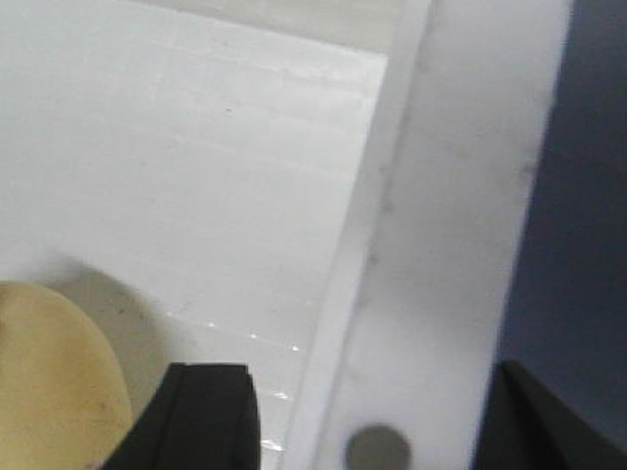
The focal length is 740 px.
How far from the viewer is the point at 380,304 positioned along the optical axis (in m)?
0.077

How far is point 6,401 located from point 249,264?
100 mm

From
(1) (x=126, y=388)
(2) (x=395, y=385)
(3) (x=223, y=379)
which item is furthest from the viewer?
(1) (x=126, y=388)

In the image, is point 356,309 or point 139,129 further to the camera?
point 139,129

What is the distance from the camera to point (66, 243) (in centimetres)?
32.0

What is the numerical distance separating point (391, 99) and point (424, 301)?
0.075ft

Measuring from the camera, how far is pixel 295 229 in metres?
0.303

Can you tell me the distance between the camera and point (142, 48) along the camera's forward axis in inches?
12.90

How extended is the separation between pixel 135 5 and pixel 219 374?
0.880 feet

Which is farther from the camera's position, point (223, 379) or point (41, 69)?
point (41, 69)

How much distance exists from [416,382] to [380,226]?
0.017m

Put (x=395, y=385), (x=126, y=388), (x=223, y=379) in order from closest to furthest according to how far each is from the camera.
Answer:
(x=395, y=385)
(x=223, y=379)
(x=126, y=388)

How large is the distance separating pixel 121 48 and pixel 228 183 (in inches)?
3.16

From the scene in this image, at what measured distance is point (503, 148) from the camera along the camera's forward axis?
8.0cm

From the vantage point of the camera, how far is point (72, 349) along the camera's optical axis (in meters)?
0.266

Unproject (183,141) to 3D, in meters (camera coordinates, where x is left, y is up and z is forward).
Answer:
(0.055, 0.040, 0.318)

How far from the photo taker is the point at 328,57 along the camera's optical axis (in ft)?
1.025

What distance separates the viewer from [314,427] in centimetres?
7.2

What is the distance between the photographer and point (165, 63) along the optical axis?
32.4 cm

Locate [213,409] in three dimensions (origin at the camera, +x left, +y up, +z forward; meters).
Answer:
(0.013, -0.022, 0.095)

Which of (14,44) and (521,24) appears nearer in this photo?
(521,24)

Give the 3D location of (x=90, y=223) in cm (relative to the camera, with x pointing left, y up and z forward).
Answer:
(9.5, 0.5, 32.0)
